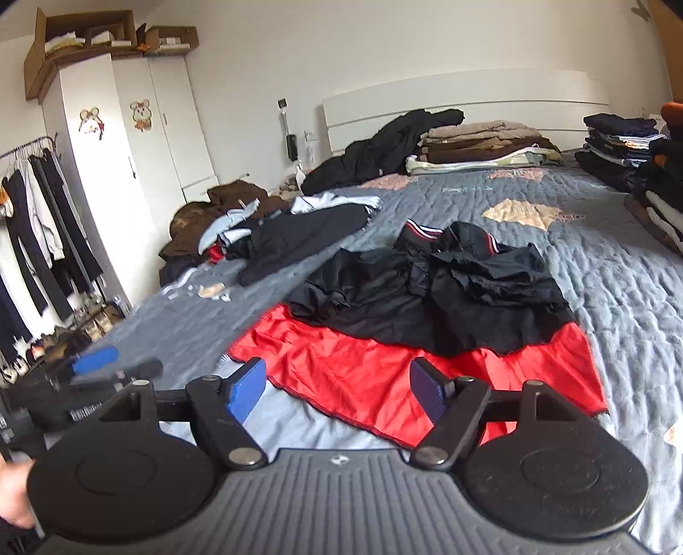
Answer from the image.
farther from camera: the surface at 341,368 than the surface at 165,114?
No
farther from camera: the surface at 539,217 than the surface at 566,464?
Yes
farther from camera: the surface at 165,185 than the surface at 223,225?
Yes
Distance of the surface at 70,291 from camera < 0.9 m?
No
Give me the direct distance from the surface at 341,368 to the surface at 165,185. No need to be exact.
2.2 m
